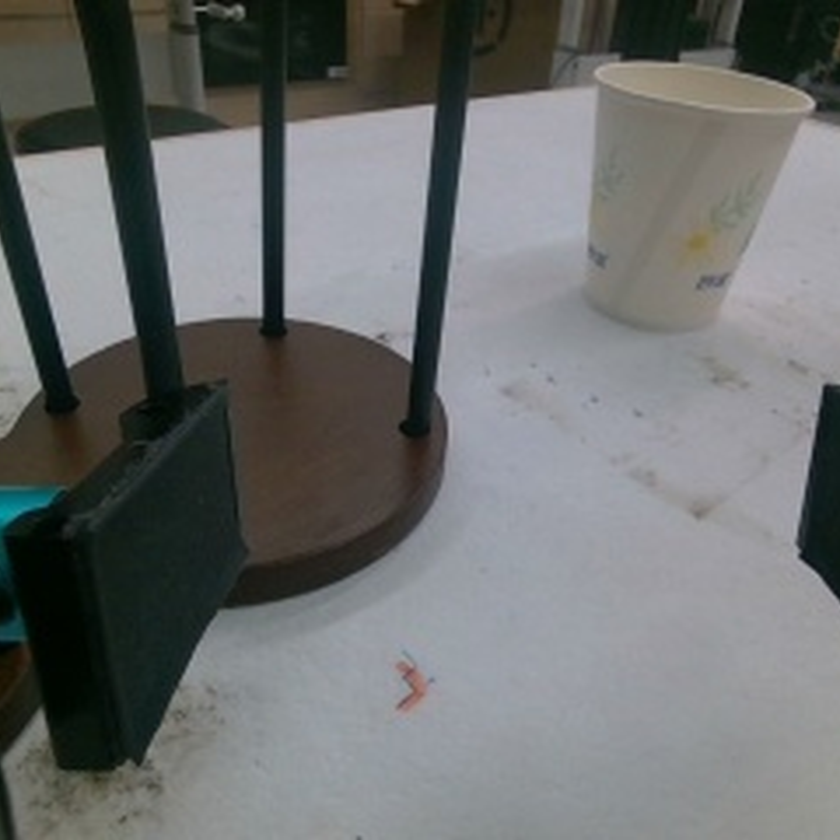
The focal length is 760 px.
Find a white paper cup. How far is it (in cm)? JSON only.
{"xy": [694, 124], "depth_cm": 23.5}
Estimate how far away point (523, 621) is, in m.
0.160
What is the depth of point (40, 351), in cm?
18.0
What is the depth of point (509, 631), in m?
0.158
